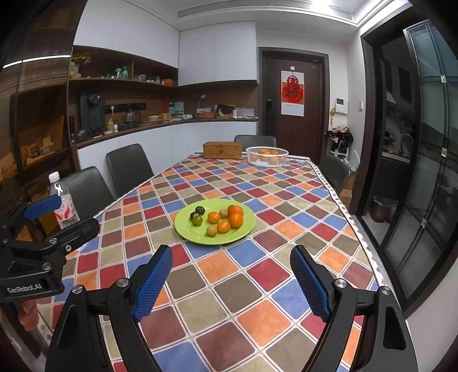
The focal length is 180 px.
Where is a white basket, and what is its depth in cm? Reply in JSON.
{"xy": [267, 163], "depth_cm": 97.2}
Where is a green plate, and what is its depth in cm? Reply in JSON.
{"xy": [183, 229], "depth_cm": 44.0}
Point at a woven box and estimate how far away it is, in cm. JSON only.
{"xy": [222, 149], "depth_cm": 112.9}
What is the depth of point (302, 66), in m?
1.865
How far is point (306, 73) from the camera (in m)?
1.907
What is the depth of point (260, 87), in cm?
199.1
